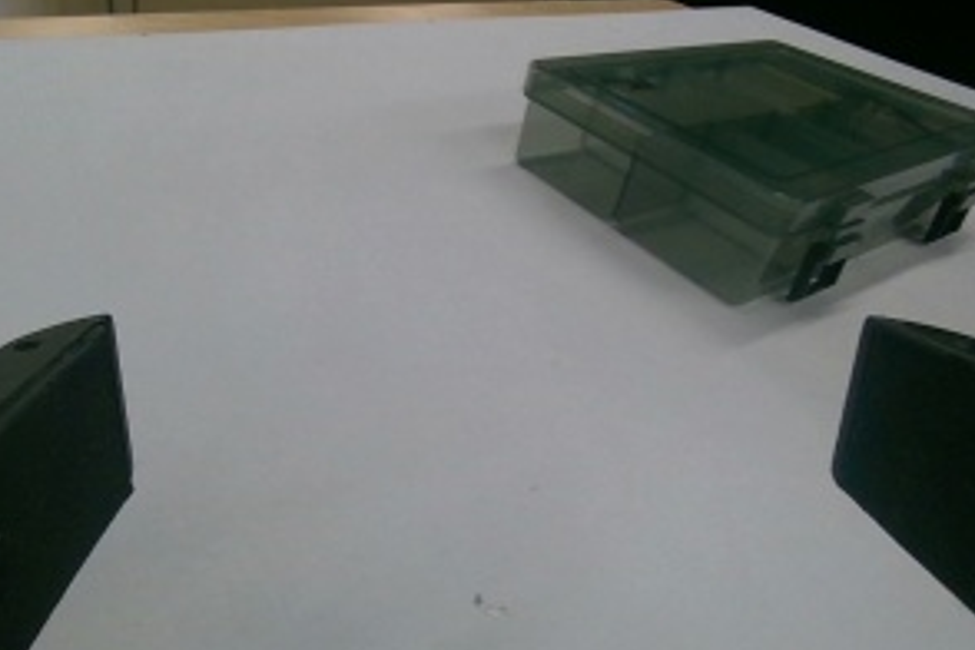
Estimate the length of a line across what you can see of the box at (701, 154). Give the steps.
True span ≈ 20.3 cm
Endpoints: (525, 93), (939, 237)
Span in pixels = √((939 − 525)² + (237 − 93)²) = 438 px
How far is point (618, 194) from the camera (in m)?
0.294
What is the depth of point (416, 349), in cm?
22.1
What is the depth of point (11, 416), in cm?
6.7
